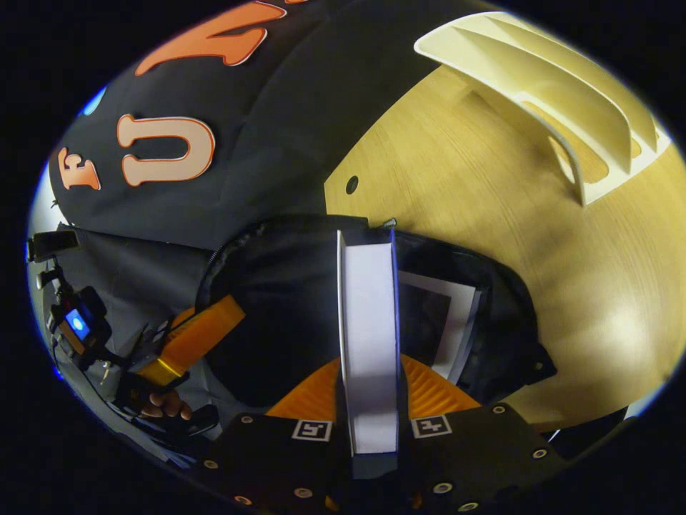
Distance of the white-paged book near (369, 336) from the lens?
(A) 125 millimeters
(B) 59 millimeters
(A)
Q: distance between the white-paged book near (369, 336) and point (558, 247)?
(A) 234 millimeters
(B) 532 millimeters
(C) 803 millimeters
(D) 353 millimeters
(A)
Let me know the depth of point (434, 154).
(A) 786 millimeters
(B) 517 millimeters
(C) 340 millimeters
(C)
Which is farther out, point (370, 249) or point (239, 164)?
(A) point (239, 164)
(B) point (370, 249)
(A)
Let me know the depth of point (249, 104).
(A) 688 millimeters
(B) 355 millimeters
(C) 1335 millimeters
(B)
